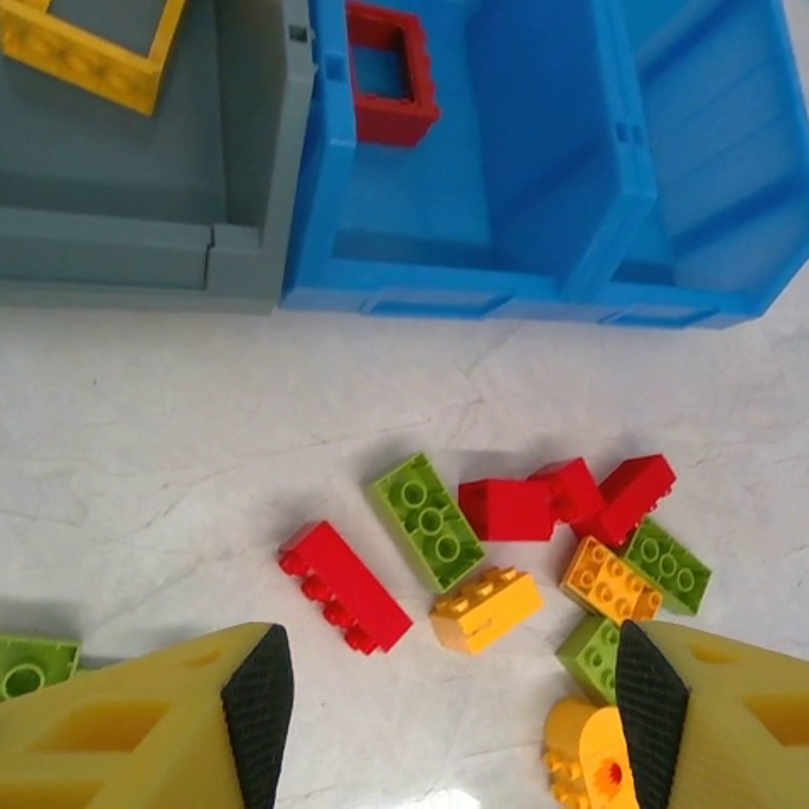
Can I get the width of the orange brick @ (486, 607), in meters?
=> 0.034 m
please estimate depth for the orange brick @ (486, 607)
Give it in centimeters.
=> 31.9 cm
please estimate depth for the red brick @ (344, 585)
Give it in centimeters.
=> 29.1 cm
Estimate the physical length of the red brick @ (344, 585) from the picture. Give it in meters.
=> 0.066 m
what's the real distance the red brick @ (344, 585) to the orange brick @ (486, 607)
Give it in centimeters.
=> 7.2 cm
